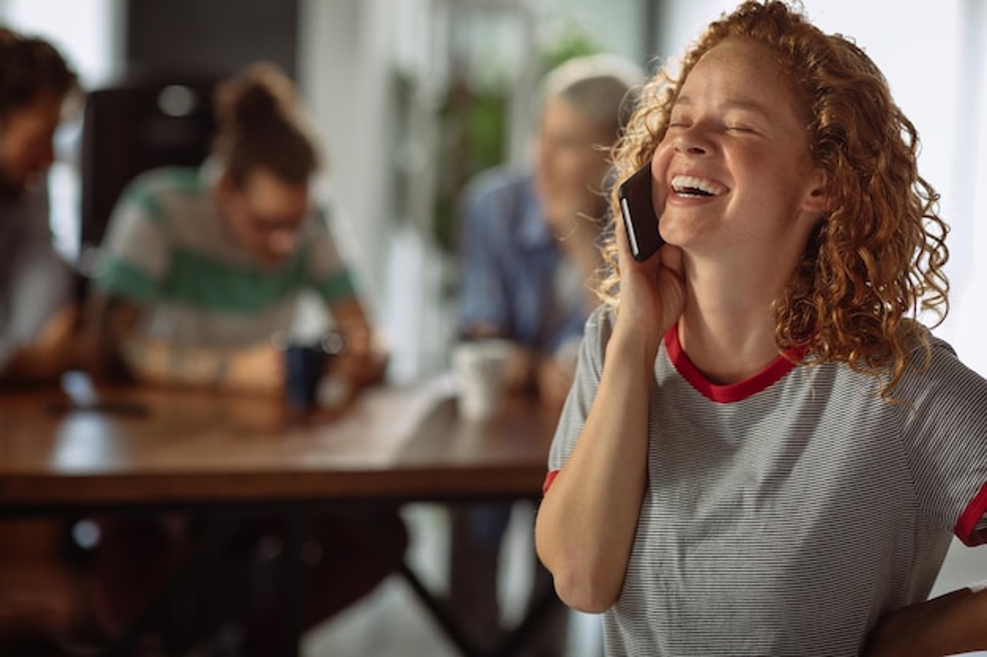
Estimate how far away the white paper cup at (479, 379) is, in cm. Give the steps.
Edge pixels: (483, 340), (483, 421)
True size ≈ 15.4 cm
Size in pixels = 421 - 340 = 81 px
Focal length ≈ 1270 px
Distance from the camera = focal length · true size / size in pixels = 1270 · 15.4 / 81 = 241.5 cm
